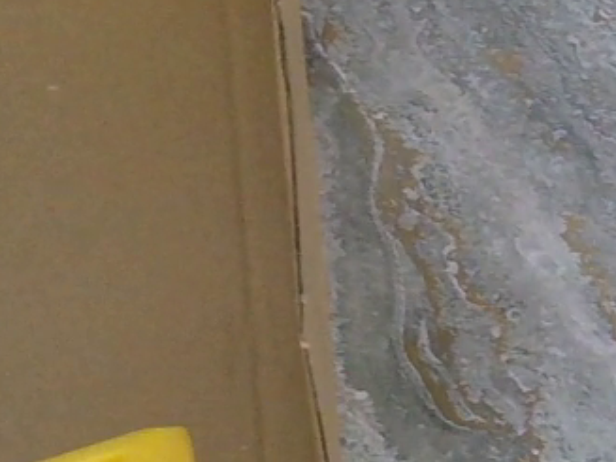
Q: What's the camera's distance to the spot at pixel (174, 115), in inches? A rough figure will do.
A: 8 in, roughly.
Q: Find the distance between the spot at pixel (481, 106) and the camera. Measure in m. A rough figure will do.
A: Roughly 0.19 m from the viewpoint.
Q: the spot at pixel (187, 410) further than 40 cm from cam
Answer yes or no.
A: No.
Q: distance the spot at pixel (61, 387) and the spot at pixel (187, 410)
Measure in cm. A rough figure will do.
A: Somewhere around 4 cm.
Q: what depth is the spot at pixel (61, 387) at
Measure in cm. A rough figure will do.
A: 21 cm from the camera.
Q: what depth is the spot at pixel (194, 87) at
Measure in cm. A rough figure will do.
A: Close to 21 cm.
